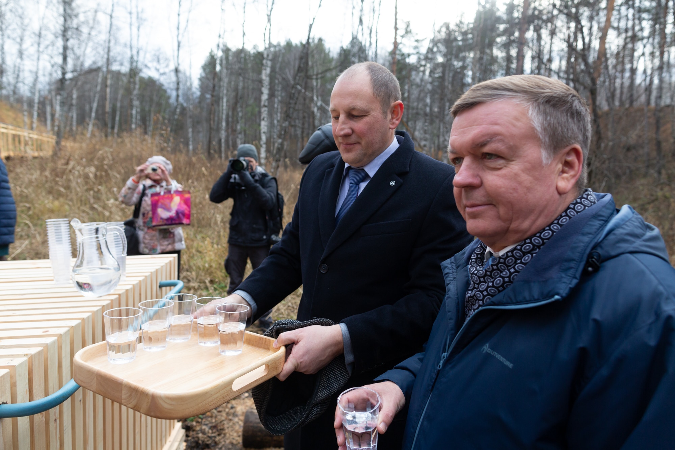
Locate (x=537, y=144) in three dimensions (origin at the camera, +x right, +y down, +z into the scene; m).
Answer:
(0.45, -0.18, 0.98)

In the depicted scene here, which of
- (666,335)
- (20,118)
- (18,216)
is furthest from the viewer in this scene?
(20,118)

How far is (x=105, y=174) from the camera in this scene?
10.0 meters

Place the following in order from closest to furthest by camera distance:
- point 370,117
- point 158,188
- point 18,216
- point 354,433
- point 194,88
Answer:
point 354,433 < point 370,117 < point 158,188 < point 18,216 < point 194,88

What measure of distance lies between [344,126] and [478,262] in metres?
0.85

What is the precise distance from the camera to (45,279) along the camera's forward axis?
7.08 feet

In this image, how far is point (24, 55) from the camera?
22.8 metres

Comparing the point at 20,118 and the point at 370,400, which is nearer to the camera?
the point at 370,400

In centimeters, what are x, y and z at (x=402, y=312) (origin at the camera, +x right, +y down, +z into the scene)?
(24, 32, 158)

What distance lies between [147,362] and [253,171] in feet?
12.9

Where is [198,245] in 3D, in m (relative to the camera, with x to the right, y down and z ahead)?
(-2.15, 0.32, 6.65)

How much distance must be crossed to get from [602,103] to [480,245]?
28438 mm

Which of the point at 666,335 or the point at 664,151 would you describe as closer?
the point at 666,335

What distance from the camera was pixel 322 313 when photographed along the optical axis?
179 centimetres

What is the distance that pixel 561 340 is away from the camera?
855mm

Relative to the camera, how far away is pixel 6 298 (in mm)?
1816

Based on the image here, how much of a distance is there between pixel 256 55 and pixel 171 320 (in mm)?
27692

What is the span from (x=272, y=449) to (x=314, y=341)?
2268 millimetres

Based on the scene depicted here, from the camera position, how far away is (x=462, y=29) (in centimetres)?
2372

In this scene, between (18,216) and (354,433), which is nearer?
(354,433)

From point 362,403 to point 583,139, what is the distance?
898mm

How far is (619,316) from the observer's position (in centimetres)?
79

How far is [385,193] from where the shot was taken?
175 cm
